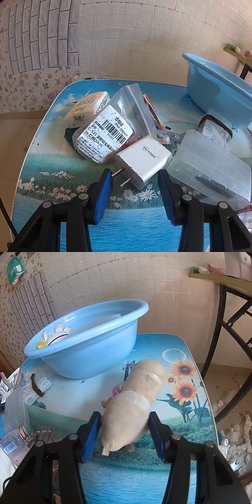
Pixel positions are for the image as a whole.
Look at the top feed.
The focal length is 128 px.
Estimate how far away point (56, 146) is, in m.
0.141
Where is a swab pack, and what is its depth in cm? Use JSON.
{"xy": [217, 129], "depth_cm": 15.9}
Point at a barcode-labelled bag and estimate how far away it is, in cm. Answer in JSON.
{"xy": [104, 133], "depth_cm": 11.4}
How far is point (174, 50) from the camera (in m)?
0.575
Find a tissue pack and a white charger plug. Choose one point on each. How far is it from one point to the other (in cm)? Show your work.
Tissue pack: at (88, 108), depth ≈ 14.2 cm
White charger plug: at (144, 158), depth ≈ 11.6 cm
Offset across the image ≈ 8.4 cm
Depth offset = 14.2 − 11.6 = 2.6 cm
Total distance = √(offset across the image² + depth offset²) = √(8.4² + 2.6²) = 8.8 cm
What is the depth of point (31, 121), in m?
0.858
